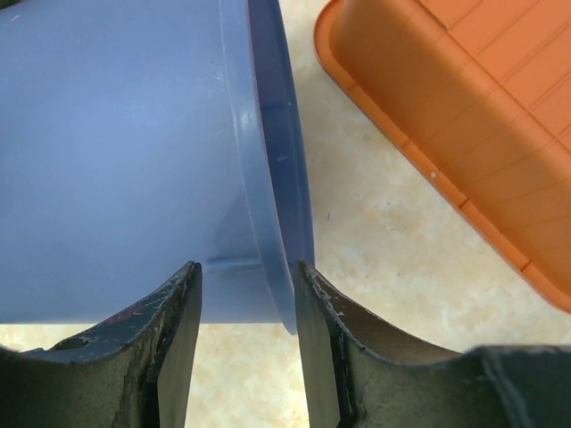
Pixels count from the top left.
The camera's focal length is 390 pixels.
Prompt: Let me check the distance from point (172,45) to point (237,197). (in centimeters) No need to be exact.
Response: About 6 cm apart.

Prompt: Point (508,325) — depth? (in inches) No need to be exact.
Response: Approximately 14 in.

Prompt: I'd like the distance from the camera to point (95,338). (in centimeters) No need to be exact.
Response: Maybe 7 cm.

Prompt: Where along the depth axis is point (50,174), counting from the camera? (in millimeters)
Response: The depth is 156 mm.

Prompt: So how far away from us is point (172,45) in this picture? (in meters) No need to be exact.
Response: Approximately 0.15 m.

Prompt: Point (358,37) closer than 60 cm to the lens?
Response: Yes.

